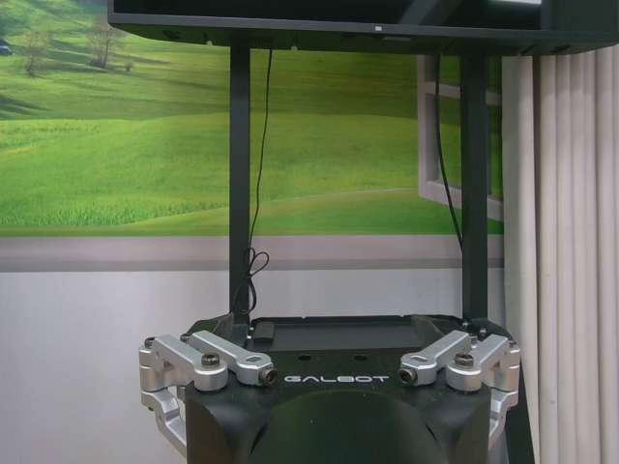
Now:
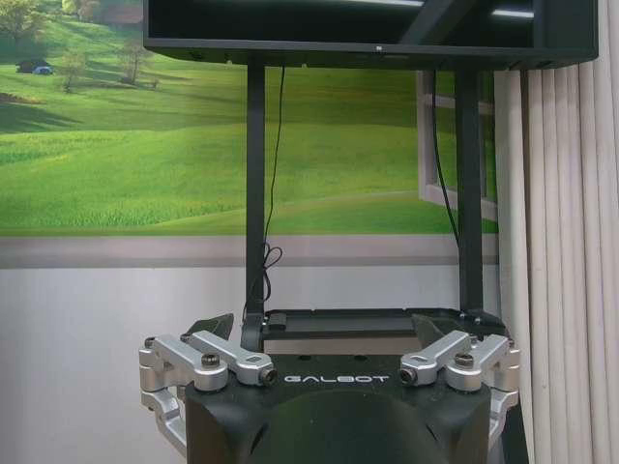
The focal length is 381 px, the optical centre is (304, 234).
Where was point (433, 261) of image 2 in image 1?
[433, 264]
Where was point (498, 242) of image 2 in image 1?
[504, 243]
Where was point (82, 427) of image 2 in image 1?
[52, 445]
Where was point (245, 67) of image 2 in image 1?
[227, 49]
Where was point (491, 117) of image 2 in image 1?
[498, 108]
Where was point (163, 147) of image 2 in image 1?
[139, 138]
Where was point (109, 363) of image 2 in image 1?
[81, 376]
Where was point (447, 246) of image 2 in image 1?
[448, 247]
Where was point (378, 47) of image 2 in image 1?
[377, 28]
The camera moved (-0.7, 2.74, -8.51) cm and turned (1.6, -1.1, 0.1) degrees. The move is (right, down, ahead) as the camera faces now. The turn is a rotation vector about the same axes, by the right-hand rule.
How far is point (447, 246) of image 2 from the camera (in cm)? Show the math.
In image 1: (448, 247)
Lens distortion: small
With the camera's turn undone = (448, 247) rotated by (-1.6, 1.1, -0.1) degrees = (457, 258)
Shift in y = 258 - 246 = 12 px
Pixels from centre = 258 - 234 = 24 px
Depth = (focal length · move down - pixels from centre · move ahead) / shift = (381 · 2.74 - 24 · (-8.51)) / 12 = (1043.94 - (-204.24)) / 12 = 1248.18 / 12 = 104.0 cm
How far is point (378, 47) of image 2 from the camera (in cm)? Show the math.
In image 1: (377, 28)
Lens distortion: small
With the camera's turn undone = (377, 28) rotated by (-1.6, 1.1, -0.1) degrees = (383, 41)
Shift in y = 41 - 47 = -6 px, too small to triangulate
Depth by eye ≈ 80.0 cm
